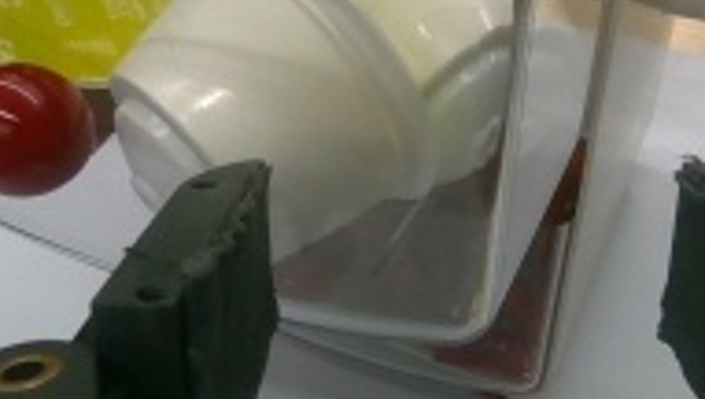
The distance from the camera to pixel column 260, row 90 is 10.2 cm.
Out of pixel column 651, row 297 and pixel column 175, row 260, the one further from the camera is pixel column 651, row 297.
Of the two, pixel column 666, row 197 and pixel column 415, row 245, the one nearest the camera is pixel column 415, row 245.
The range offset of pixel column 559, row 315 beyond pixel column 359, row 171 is 9.0 cm.
